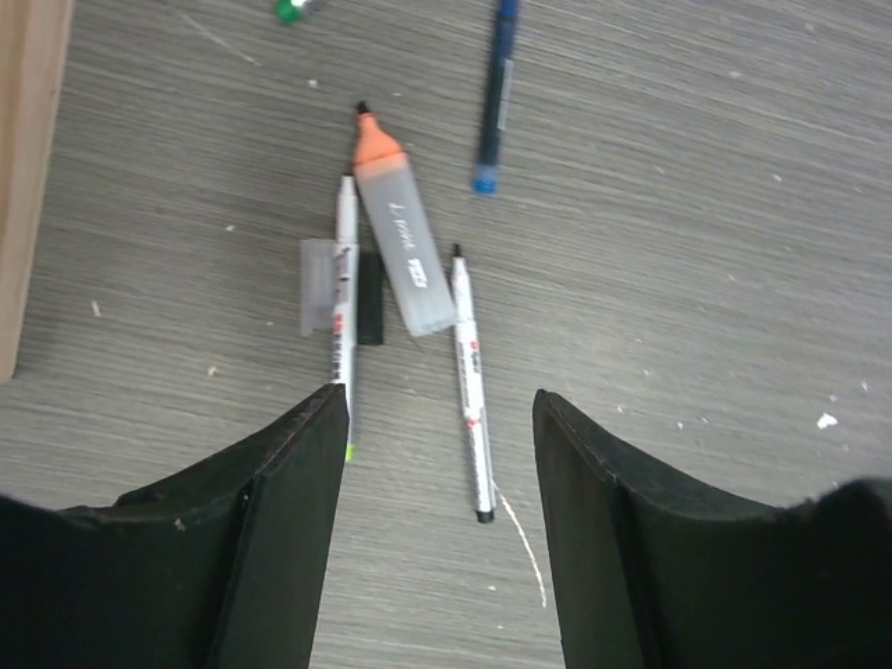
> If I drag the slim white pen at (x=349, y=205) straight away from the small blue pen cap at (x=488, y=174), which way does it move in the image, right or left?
left
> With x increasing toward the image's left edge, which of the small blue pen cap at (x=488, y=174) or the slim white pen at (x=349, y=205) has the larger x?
the slim white pen
